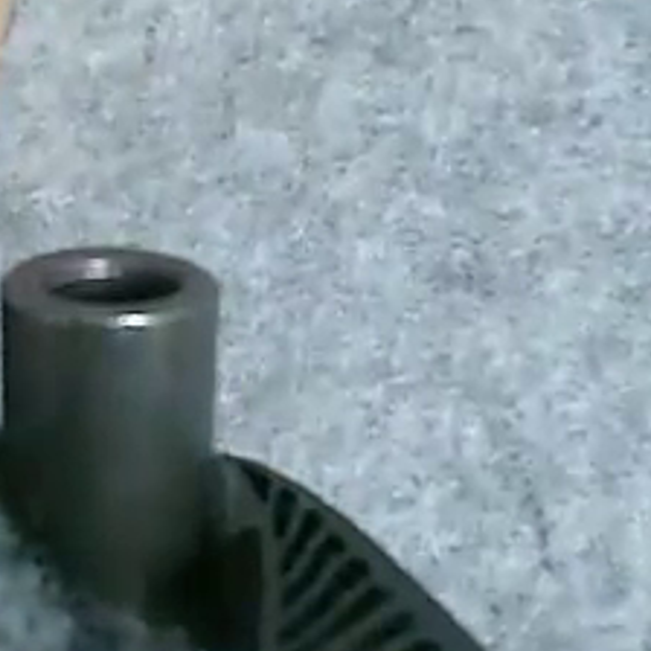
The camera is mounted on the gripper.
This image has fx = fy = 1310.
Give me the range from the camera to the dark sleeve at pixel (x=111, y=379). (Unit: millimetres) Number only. 105
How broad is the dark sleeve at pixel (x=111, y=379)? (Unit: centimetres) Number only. 1.8
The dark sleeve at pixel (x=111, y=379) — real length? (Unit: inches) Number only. 1.2
